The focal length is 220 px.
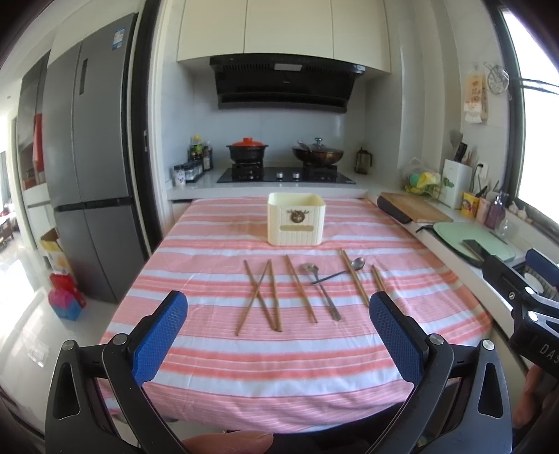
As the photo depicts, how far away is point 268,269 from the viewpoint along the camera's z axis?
520 millimetres

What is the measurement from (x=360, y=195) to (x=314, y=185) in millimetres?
244

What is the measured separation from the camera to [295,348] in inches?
12.52

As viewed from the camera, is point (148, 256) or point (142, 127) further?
point (148, 256)

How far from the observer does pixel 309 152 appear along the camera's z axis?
3.646ft

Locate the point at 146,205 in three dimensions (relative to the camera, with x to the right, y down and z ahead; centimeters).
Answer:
(-63.6, -12.7, 90.8)

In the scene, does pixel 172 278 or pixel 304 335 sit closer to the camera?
pixel 304 335

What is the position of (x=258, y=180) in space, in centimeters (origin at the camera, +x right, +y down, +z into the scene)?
(-9.9, -26.8, 110.9)

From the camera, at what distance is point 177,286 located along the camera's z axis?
0.443 m

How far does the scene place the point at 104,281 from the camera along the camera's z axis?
1.104m

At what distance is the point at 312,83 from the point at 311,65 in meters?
0.198

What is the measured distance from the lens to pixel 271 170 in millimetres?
1334

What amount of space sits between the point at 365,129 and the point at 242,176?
0.997m

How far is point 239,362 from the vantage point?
0.290 metres

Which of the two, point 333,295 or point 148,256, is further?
point 148,256

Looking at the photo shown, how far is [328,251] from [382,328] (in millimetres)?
518

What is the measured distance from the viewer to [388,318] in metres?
0.084
